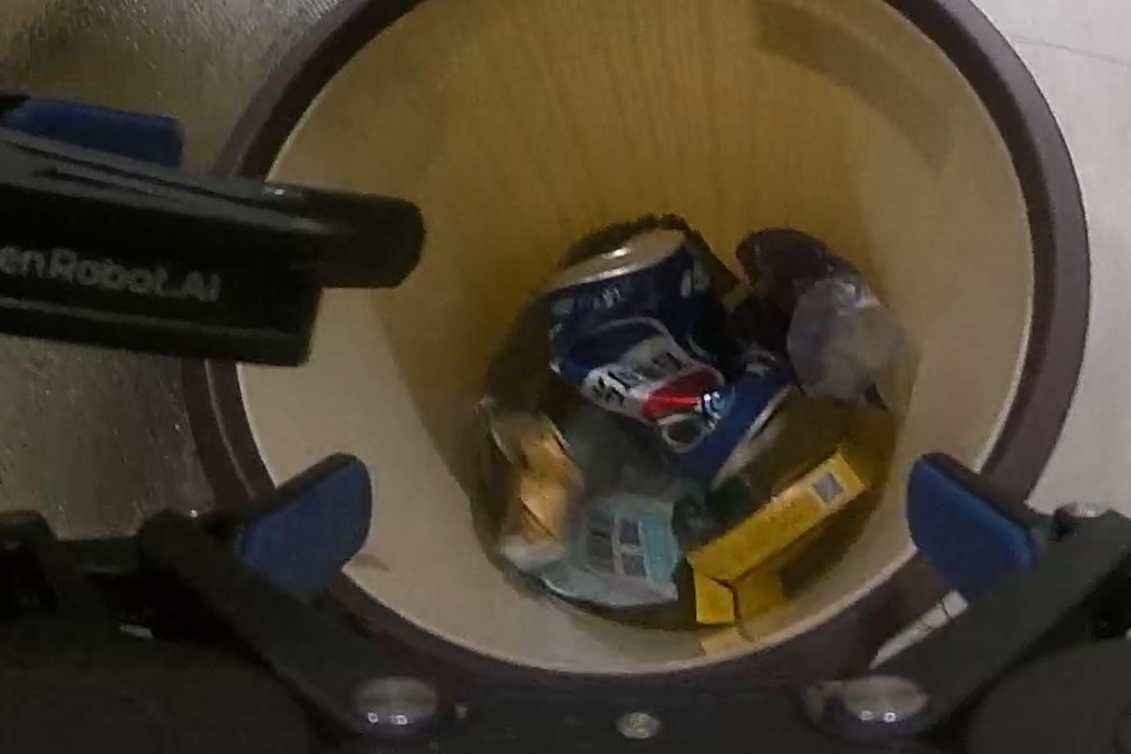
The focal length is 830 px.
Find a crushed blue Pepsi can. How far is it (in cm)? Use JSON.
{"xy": [637, 320], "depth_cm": 33.3}
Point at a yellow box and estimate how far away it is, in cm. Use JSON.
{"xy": [829, 486], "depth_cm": 32.5}
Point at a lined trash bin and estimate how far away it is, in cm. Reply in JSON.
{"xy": [562, 68], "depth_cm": 31.6}
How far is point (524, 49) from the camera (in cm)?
30.3
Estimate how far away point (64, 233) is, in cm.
8.7
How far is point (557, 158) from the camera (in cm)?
35.7
